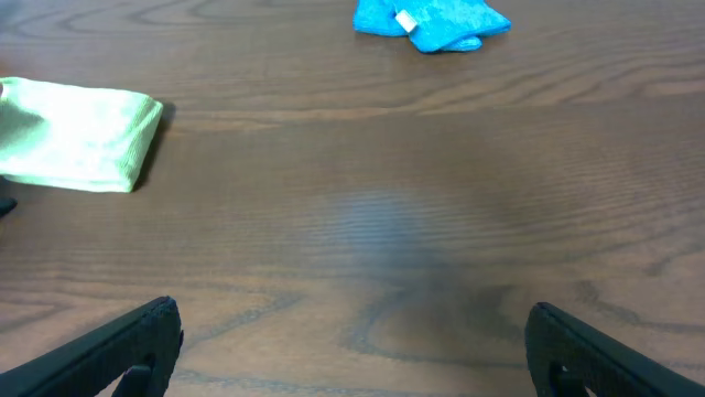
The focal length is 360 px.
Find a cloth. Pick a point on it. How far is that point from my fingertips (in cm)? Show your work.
Where the fingertips would meet: at (348, 328), depth ≈ 9.5 cm
Cloth: at (77, 131), depth ≈ 34.4 cm
Forward = object depth − fingertip depth = 34.4 − 9.5 = 24.9 cm
Right of the fingertips ≈ -26.4 cm
Down from the fingertips ≈ -9.8 cm
Total distance = √(forward² + right² + down²) = √(24.9² + (-26.4)² + (-9.8)²) = 37.6 cm
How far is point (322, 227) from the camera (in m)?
0.308
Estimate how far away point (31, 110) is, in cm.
34.9
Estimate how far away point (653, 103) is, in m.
0.348
